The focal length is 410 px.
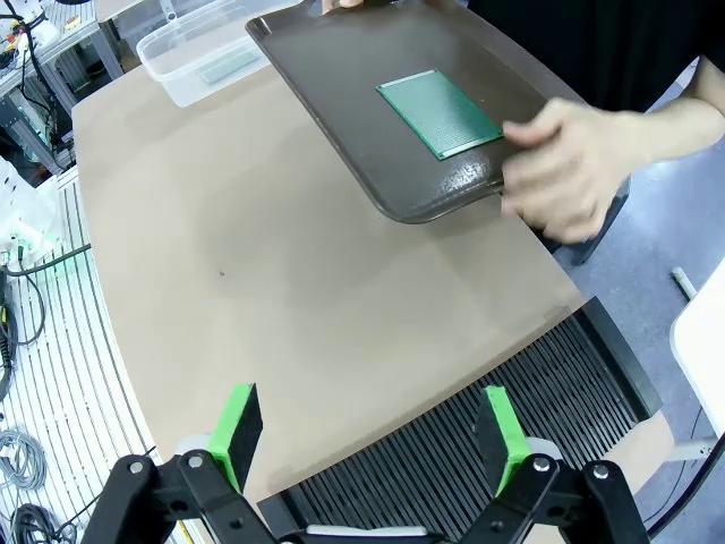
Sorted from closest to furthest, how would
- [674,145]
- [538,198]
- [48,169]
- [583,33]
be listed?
[538,198] < [674,145] < [583,33] < [48,169]

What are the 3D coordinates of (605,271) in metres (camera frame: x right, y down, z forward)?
(0.975, -0.045, 1.445)

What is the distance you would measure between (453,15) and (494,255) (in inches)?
13.80

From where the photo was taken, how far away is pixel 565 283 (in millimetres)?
532

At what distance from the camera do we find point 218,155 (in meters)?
0.628

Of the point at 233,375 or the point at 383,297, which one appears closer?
the point at 233,375

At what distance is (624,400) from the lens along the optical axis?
44.1 centimetres

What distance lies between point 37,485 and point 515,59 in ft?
3.430

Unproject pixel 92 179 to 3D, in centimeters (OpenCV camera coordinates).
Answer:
(-50.0, -19.0, 62.1)

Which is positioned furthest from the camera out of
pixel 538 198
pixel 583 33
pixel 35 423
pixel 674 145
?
pixel 35 423

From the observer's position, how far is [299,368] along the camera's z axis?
1.618 feet

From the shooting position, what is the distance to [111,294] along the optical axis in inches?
21.05

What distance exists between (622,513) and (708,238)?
2.206 m

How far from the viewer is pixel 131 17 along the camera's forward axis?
1315mm

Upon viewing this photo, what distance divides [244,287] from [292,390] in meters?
0.156

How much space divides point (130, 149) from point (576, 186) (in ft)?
2.355

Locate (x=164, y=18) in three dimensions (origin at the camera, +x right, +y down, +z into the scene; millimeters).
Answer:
(-879, -1170, 1390)

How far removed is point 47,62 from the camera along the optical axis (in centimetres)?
112.1

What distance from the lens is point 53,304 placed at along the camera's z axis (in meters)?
0.668

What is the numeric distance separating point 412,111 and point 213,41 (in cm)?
64.1

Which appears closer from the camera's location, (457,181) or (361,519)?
(457,181)

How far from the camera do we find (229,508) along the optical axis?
3.00 inches

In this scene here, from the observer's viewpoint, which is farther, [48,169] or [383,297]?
[48,169]
